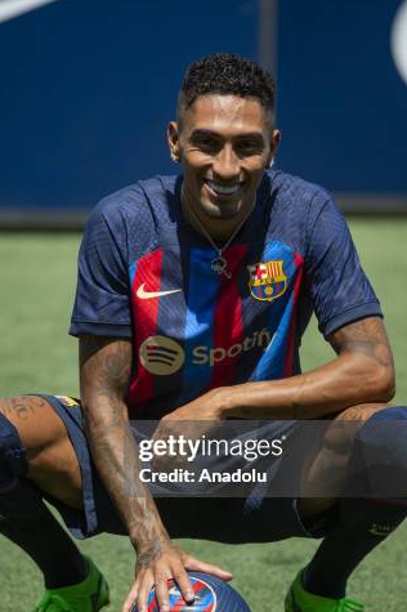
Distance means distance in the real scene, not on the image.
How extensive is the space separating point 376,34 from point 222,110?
15207 mm

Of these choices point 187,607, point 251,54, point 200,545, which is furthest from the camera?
point 251,54

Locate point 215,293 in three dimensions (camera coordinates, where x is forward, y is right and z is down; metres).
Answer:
(7.71, 0.03, -0.03)

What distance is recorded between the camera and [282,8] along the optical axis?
22.5m

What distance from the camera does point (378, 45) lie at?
74.1 feet

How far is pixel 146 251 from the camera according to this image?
7645 millimetres

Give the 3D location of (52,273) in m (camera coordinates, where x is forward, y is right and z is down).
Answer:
(20.29, -1.08, -0.23)

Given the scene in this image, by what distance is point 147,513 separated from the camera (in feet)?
23.3

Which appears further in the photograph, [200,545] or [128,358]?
[200,545]

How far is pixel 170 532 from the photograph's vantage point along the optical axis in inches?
307

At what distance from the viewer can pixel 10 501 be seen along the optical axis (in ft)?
24.3

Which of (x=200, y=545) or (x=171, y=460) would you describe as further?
(x=200, y=545)

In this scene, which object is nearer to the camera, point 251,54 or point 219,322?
point 219,322

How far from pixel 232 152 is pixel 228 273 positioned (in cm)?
38

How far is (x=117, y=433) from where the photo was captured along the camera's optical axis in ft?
24.1

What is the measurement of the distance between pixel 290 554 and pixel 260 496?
7.64 ft

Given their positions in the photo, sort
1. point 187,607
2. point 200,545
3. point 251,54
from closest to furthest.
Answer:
point 187,607 < point 200,545 < point 251,54

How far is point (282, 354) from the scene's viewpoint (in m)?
7.83

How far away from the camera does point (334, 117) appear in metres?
22.7

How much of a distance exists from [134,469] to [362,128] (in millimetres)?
15677

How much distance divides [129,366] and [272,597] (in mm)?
1664

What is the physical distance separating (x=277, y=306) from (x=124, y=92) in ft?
48.9

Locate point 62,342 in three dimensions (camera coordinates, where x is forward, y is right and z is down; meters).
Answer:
(16.51, -0.82, 0.21)
